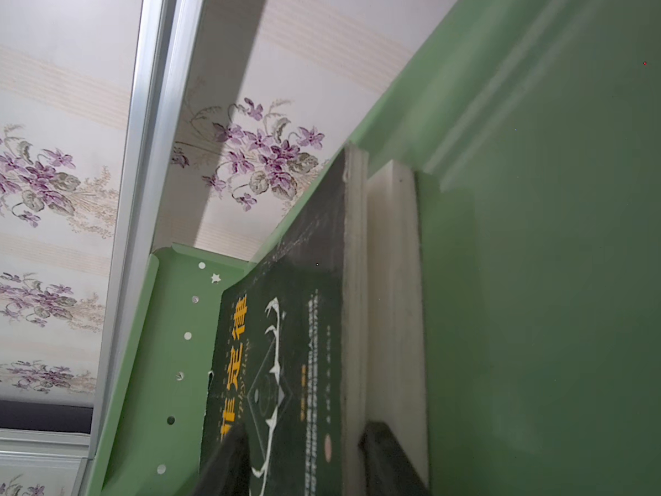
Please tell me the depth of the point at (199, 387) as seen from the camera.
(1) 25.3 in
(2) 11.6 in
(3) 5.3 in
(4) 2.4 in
2
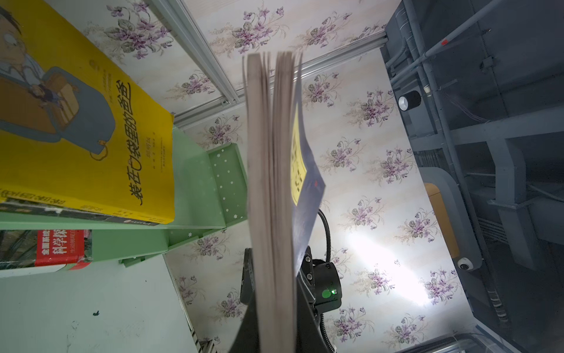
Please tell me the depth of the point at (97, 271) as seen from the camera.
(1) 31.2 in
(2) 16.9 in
2
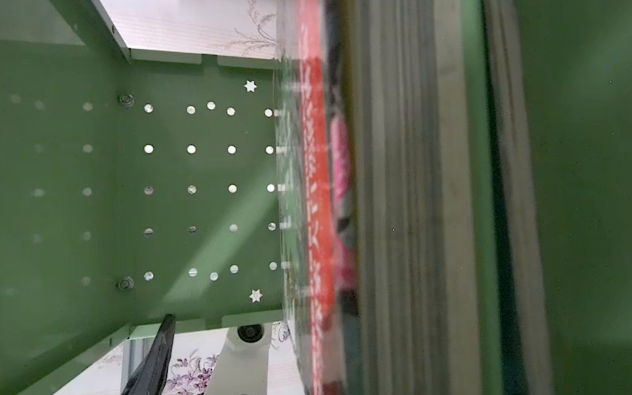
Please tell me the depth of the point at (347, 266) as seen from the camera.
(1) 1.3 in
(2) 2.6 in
2
